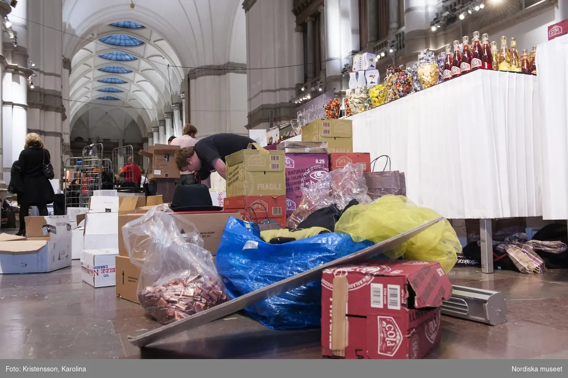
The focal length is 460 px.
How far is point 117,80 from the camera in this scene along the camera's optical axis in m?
39.2

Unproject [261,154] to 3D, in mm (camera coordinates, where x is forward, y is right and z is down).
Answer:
(3627, -181, -273)

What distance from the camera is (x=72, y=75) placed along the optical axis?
1314 inches

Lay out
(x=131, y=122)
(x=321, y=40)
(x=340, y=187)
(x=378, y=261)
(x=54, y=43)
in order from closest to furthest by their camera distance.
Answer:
1. (x=378, y=261)
2. (x=340, y=187)
3. (x=321, y=40)
4. (x=54, y=43)
5. (x=131, y=122)

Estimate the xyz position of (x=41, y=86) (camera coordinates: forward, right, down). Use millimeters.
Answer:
(15977, -8425, -3558)

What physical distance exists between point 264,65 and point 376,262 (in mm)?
15131

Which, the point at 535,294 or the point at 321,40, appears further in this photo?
the point at 321,40

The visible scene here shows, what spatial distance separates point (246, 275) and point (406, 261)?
0.81 meters

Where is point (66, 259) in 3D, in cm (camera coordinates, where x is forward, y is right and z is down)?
(486, -230, 74)

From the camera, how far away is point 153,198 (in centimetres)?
457

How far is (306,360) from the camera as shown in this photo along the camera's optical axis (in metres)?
1.60

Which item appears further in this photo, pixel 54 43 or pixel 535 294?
pixel 54 43

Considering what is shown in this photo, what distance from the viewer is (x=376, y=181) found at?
12.2ft

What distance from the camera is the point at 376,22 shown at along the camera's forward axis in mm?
11531

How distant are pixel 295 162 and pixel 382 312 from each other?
2.46 m

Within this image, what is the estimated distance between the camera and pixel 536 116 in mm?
3523

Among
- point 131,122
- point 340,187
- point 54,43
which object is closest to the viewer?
point 340,187

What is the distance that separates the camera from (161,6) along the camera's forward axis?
23.6m

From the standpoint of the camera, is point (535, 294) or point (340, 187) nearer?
point (535, 294)

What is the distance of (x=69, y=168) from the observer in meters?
11.8

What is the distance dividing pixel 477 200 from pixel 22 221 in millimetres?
6177

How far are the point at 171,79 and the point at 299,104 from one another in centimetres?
1943

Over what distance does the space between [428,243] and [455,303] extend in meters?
0.38
